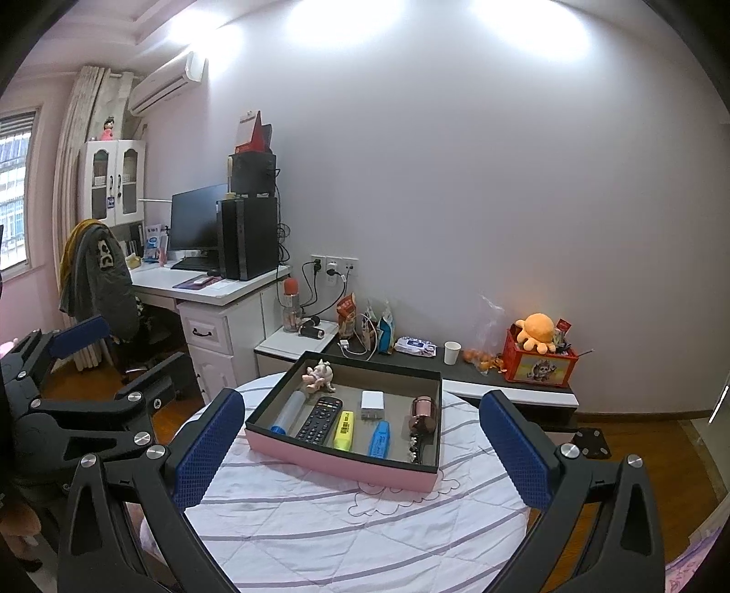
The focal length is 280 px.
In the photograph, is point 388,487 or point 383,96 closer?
point 388,487

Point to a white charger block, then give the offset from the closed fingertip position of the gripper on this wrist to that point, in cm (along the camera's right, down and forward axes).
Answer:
(372, 402), offset (2.0, 11.9, 34.4)

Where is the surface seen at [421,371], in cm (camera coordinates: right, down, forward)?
(11.8, 11.3, 52.3)

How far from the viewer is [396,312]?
1357 millimetres

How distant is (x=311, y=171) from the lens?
4.099ft

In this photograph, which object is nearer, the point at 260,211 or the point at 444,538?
the point at 444,538

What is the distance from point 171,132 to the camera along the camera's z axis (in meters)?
1.376

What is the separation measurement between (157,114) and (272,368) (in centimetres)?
218.8

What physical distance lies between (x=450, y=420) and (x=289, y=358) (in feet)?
2.763

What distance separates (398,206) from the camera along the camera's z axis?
119.6 cm

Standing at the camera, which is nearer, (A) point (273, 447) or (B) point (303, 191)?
(A) point (273, 447)

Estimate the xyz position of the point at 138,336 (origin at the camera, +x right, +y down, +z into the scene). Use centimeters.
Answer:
(-118.7, 12.7, 116.6)

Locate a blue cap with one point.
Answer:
(278, 430)

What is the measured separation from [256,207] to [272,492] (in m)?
1.131

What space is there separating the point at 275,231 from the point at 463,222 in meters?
0.887

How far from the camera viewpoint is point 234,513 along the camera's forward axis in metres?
0.267

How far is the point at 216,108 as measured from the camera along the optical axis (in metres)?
1.239

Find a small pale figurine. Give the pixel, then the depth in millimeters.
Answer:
[318,375], 523 millimeters

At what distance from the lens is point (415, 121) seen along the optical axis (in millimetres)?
1035

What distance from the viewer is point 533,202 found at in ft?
3.288
